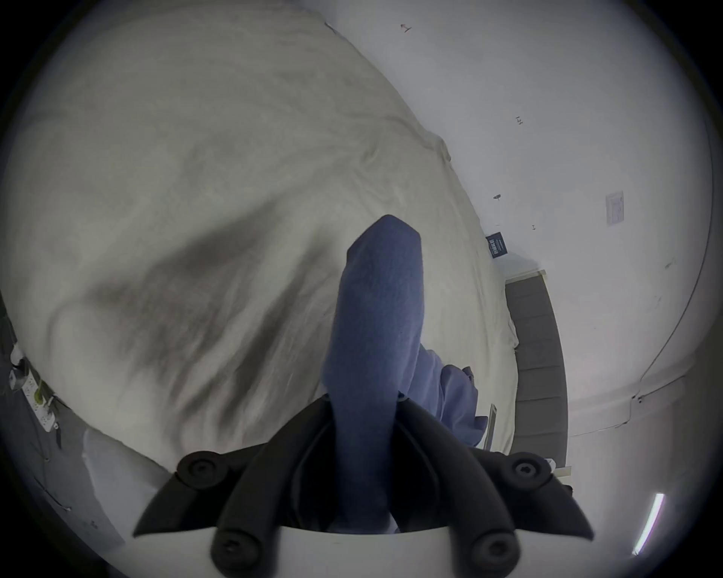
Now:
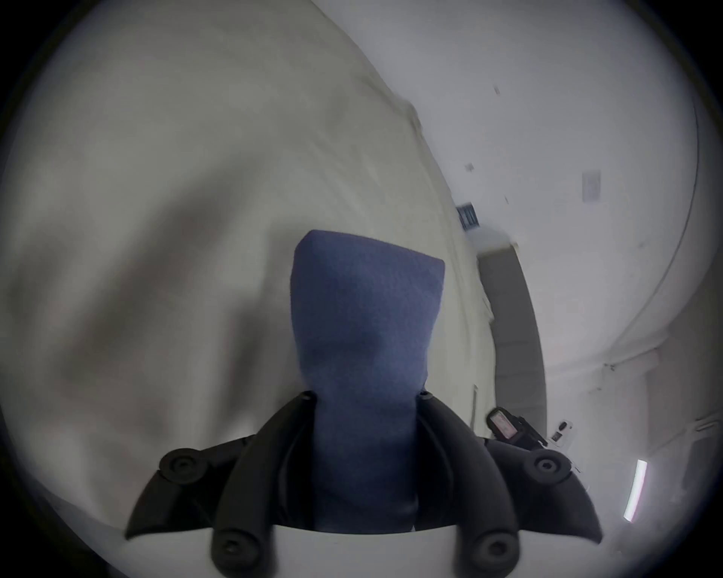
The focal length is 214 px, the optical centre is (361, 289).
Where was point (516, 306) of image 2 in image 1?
[541, 333]
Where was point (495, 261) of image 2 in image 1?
[522, 287]
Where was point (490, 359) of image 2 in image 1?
[512, 384]
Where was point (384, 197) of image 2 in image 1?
[408, 216]
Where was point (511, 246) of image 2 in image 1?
[539, 273]
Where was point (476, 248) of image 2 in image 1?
[505, 275]
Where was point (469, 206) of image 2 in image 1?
[498, 234]
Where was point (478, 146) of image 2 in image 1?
[503, 175]
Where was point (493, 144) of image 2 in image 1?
[517, 172]
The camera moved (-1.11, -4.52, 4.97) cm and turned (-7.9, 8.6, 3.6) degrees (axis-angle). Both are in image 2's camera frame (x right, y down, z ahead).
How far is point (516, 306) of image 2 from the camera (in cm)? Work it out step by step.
Same point in image 1: (541, 333)
Lens distortion: too large to triangulate
Depth by eye ≈ 96.0 cm
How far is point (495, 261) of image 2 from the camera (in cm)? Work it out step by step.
Same point in image 1: (522, 287)
Lens distortion: too large to triangulate
Depth by eye ≈ 118.1 cm
